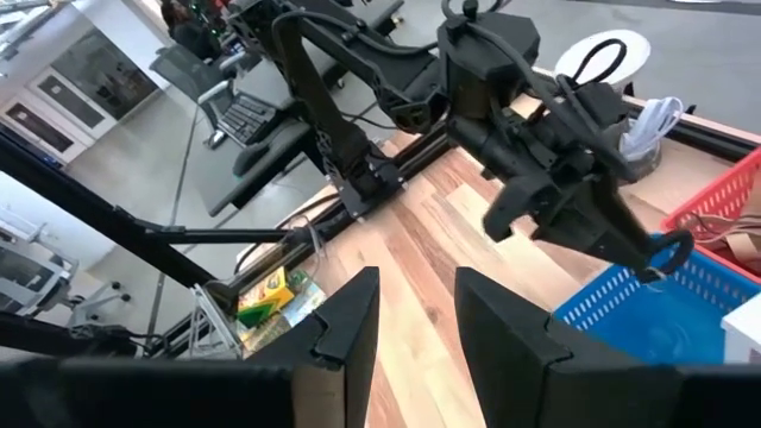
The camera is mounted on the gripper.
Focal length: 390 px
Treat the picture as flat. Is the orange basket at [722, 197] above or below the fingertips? Above.
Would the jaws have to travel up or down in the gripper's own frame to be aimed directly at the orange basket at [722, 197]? down
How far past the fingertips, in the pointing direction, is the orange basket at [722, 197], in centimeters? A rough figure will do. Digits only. 28
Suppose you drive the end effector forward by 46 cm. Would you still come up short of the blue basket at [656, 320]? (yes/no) No.
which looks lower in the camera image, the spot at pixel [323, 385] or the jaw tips The spot at pixel [323, 385].
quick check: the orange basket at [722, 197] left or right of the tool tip right
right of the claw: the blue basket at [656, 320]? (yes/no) Yes.
